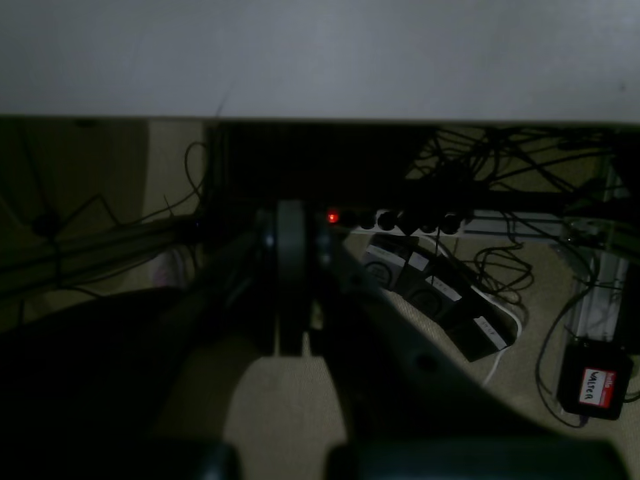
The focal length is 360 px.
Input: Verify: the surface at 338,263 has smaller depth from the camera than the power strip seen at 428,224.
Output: yep
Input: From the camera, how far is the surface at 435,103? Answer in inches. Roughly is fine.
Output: The camera is 5 in from the surface at 435,103.
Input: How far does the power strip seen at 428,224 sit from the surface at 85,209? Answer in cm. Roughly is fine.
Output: Just about 97 cm.
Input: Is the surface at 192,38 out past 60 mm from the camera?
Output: yep
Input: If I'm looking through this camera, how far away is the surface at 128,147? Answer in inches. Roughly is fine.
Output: 38 in from the camera.
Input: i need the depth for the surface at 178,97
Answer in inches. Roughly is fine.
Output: About 6 in from the camera.
